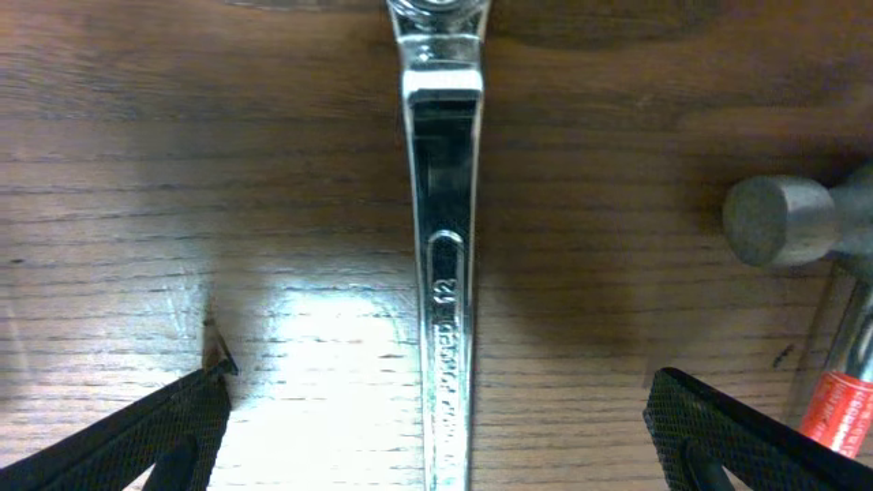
In this wrist camera shot, should the hammer located at column 783, row 224 be moved to the right or to the left to line up with the gripper?
[a] left [b] right
=> [a]
If the gripper's fingertips can go 0.068 m, is the steel wrench located at column 444, row 205 too far away to reach in a straight line?
[a] Yes [b] No
=> [b]
